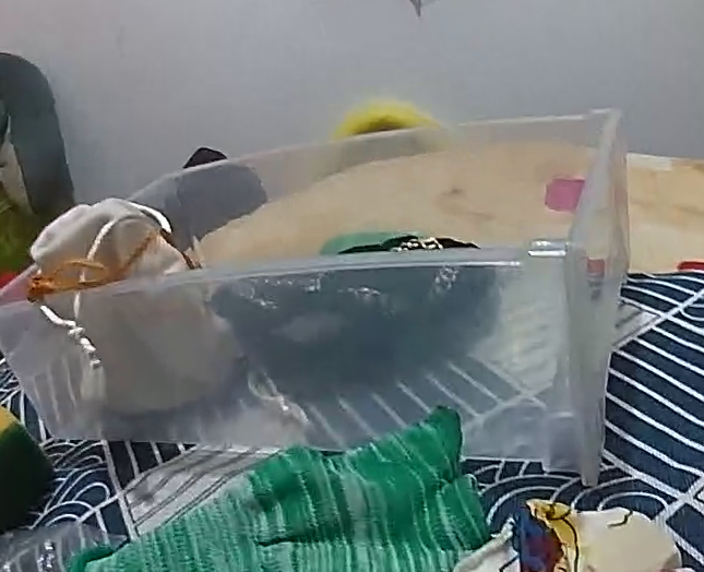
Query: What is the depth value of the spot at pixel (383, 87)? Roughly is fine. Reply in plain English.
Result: Its depth is about 1.57 m.
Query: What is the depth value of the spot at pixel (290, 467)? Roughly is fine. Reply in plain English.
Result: Maybe 0.18 m.
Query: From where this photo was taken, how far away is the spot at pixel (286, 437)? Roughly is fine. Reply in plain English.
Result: I'd estimate 0.23 m.
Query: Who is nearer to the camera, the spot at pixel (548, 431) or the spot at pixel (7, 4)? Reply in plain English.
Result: The spot at pixel (548, 431), I think.
